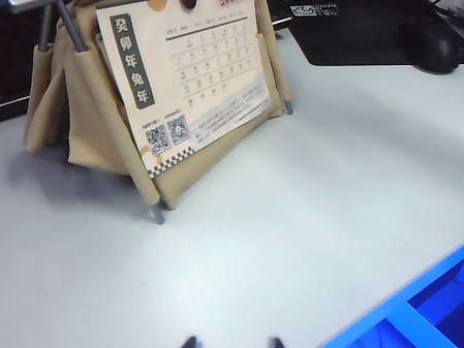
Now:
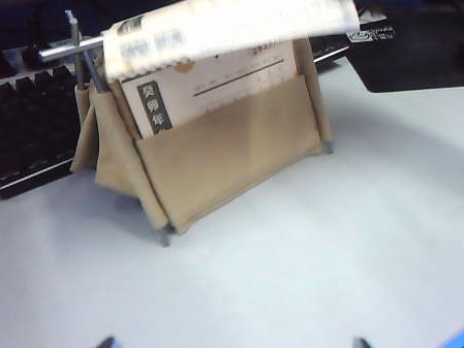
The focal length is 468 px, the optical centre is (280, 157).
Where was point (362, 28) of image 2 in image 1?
[306, 2]
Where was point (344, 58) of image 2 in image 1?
[287, 30]
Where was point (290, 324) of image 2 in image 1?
[217, 293]
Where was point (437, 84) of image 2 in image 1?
[378, 61]
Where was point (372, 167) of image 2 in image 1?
[311, 138]
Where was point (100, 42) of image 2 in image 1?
moved
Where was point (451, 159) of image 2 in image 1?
[388, 133]
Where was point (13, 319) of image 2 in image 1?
out of view
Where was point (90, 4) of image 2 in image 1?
out of view
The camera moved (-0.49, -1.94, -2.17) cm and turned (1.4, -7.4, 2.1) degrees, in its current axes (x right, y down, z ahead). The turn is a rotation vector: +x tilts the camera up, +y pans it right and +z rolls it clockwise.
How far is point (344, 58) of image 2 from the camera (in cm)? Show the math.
In image 1: (287, 30)
Lens distortion: small
Corrected for the turn = (287, 30) rotated by (-1.4, 7.4, -2.1) degrees = (343, 40)
Shift in y = 40 - 58 = -18 px
Pixels from centre = 40 - 157 = -117 px
Depth = (focal length × move down - pixels from centre × move ahead) / shift = (468 × (-1.94) - (-117) × (-2.17)) / (-18) = (-907.92 - 253.89) / (-18) = -1161.81 / (-18) = 64.5 cm
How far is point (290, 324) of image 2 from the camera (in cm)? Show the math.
In image 1: (217, 293)
Lens distortion: small
Corrected for the turn = (217, 293) rotated by (-1.4, 7.4, -2.1) degrees = (283, 305)
Shift in y = 305 - 324 = -19 px
Pixels from centre = 305 - 157 = 148 px
Depth = (focal length × move down - pixels from centre × move ahead) / shift = (468 × (-1.94) - 148 × (-2.17)) / (-19) = (-907.92 - (-321.16)) / (-19) = -586.76 / (-19) = 30.9 cm
